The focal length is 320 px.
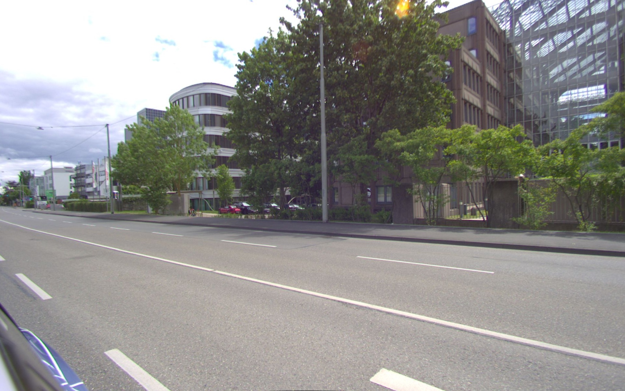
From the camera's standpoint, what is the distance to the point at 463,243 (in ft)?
31.8

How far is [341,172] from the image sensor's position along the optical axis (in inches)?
703

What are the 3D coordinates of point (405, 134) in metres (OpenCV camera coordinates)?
(5.37, -3.18, 17.78)

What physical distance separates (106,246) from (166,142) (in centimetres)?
2100

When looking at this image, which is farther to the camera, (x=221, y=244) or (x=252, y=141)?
(x=252, y=141)

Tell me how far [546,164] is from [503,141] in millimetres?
1637

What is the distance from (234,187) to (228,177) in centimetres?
182

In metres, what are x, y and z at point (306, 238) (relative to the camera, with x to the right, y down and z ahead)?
(-0.04, 1.65, 12.71)

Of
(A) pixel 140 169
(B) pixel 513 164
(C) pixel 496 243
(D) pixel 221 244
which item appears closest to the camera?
(C) pixel 496 243

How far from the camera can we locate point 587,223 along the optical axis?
1345 cm

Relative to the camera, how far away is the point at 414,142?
47.1ft

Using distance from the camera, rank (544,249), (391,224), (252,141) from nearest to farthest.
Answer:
(544,249) → (391,224) → (252,141)

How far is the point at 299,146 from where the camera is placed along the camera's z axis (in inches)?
856

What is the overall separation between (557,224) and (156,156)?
32545 mm

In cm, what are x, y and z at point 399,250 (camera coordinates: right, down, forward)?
(258, 154, 915)

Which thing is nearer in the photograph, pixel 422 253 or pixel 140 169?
pixel 422 253

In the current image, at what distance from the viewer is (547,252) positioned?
8267 mm

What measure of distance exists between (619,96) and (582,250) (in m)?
5.84

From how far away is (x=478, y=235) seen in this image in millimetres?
10634

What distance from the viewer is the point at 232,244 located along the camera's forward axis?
1107cm

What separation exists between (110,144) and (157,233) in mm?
27599

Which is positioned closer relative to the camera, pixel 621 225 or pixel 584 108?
pixel 621 225

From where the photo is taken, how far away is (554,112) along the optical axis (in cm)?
3518
